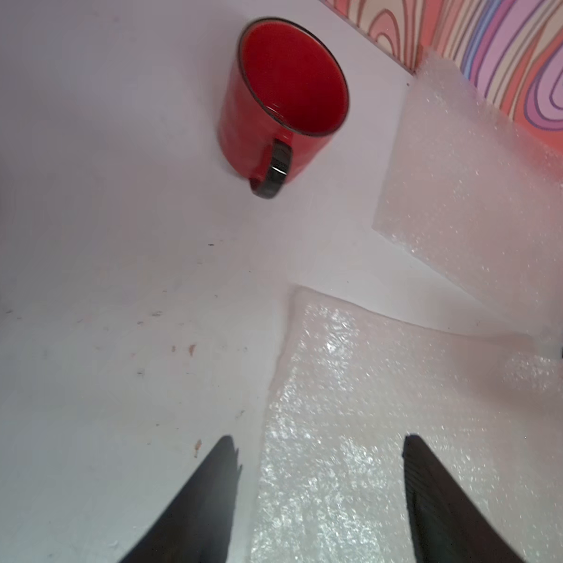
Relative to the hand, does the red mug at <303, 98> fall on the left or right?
left

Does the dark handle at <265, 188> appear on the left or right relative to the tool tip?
left

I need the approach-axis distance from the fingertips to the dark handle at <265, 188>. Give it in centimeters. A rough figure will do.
16

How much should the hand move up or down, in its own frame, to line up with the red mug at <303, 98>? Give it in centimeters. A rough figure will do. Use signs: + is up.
9

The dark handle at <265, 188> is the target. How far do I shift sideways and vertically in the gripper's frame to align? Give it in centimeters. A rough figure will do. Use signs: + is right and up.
(-4, 4)

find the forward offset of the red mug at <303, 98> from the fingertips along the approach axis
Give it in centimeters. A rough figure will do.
25

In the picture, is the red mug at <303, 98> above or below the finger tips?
above

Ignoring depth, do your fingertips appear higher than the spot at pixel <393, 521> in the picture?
yes

